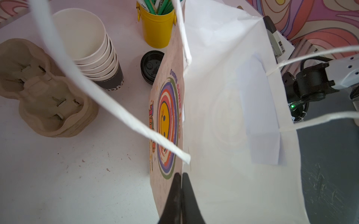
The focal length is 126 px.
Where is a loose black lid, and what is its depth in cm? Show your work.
Pixel: (152, 65)
Opposite edges: (144, 79), (155, 50)
Apparent span = √((155 - 144)² + (79 - 50)²) = 31 px
True span ≈ 8.4 cm
Distance = focal length · true span / apparent span = 126 · 8.4 / 31 = 34.1 cm
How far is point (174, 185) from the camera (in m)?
0.080
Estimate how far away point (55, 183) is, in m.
0.295
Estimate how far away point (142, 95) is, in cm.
37.5
